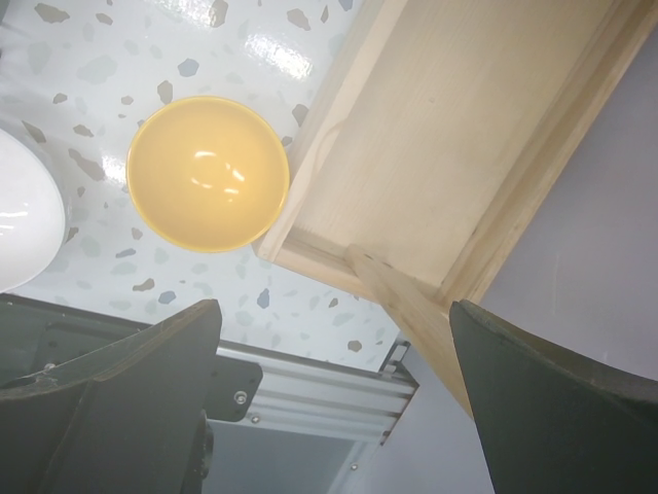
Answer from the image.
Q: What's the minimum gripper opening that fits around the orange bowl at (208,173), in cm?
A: 11.1
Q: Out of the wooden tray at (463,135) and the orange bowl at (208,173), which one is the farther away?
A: wooden tray
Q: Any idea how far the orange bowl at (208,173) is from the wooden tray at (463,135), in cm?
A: 24.4
